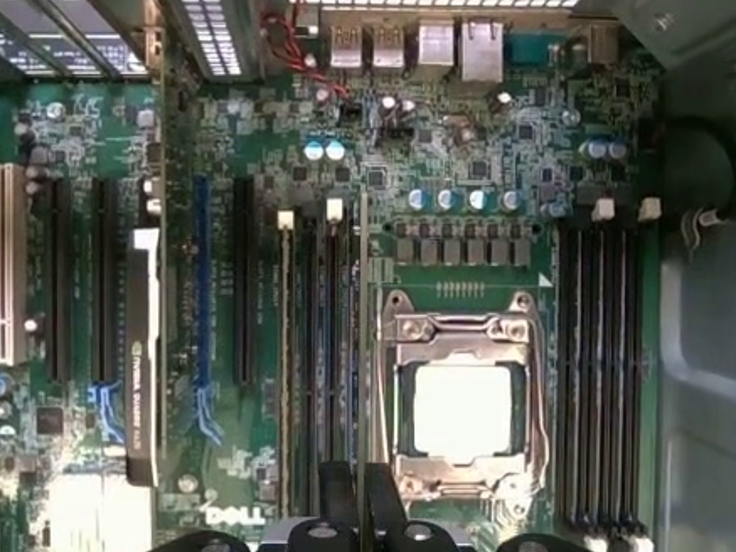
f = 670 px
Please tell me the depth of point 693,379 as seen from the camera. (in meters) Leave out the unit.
0.293
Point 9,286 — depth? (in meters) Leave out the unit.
0.265
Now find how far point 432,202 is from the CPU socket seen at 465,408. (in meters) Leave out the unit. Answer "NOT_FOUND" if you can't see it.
0.092
